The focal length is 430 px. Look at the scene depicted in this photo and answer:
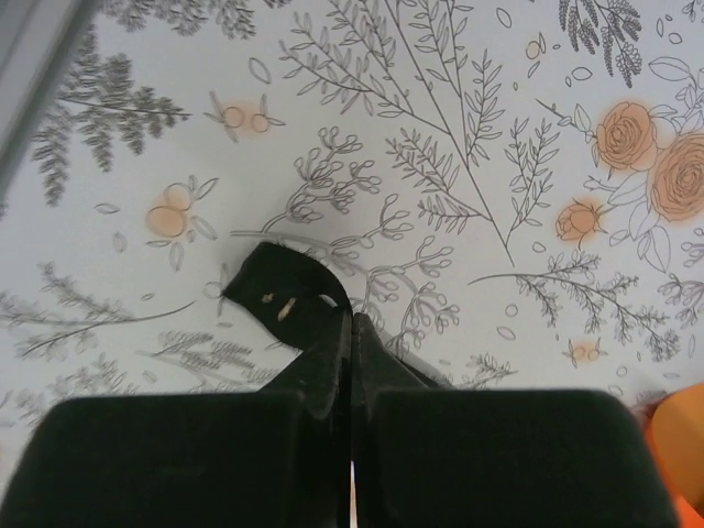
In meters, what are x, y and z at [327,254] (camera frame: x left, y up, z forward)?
(0.008, 0.004, 0.168)

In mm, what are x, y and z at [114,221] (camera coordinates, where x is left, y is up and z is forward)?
(81, 15, 149)

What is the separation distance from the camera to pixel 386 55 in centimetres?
15.0

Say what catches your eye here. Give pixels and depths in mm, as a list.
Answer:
- ribbon [283, 293]: 165 mm

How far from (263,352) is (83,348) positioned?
0.219 ft

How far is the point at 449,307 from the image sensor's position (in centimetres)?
18.6

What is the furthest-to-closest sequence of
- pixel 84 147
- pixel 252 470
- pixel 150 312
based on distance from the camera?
pixel 150 312, pixel 84 147, pixel 252 470

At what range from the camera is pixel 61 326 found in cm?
15.6

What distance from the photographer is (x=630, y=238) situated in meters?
0.193

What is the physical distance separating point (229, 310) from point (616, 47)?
0.595 ft

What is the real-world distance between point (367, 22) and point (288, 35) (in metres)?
0.027

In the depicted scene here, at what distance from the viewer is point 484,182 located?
0.171 metres

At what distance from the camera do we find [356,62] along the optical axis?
0.488 ft

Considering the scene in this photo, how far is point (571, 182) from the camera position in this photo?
0.587 feet

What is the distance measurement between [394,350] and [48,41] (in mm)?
164

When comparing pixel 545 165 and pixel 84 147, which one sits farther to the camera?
pixel 545 165

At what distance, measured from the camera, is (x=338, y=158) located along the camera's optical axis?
0.157 m

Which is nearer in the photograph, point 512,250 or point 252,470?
point 252,470
